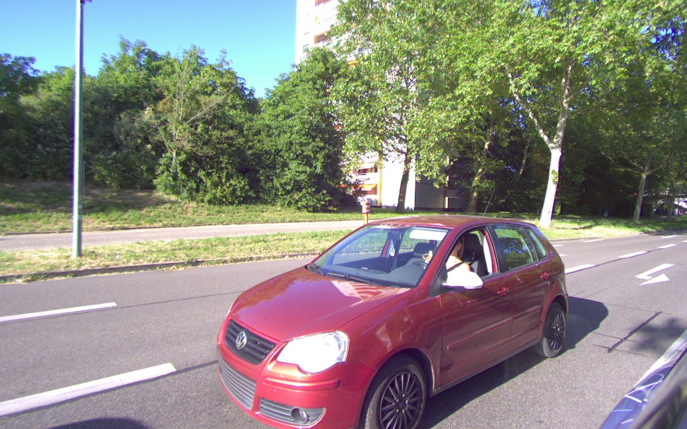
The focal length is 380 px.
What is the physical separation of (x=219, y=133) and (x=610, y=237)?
73.7 feet

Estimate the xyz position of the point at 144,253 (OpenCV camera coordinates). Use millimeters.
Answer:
(-5094, 958, 9542)

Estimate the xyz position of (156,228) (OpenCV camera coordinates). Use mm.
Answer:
(-7630, 529, 15216)

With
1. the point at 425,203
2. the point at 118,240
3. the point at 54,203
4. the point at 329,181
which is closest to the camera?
the point at 118,240

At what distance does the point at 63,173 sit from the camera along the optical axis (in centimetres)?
1779

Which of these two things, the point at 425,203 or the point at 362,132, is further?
the point at 425,203

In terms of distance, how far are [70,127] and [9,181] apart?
3.61 metres

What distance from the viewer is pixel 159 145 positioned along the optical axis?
798 inches

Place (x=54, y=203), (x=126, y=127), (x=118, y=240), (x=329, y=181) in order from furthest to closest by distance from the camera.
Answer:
(x=329, y=181), (x=126, y=127), (x=54, y=203), (x=118, y=240)

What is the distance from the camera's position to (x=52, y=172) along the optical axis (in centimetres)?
1724

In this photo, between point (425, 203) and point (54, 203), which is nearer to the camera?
point (54, 203)

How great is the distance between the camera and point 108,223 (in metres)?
14.9

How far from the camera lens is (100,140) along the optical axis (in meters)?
18.7

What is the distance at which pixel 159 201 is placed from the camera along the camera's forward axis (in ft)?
58.9

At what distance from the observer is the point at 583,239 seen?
1950 cm

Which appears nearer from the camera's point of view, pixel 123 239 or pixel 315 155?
pixel 123 239

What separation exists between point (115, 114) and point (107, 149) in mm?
3379

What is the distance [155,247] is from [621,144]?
38.5 meters

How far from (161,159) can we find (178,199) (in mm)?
2218

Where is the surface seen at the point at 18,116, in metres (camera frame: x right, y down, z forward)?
(-14.92, -4.35, 16.89)

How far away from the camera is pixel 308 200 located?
873 inches

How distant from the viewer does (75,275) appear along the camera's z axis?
7.98 m

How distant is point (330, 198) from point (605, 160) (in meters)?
42.8
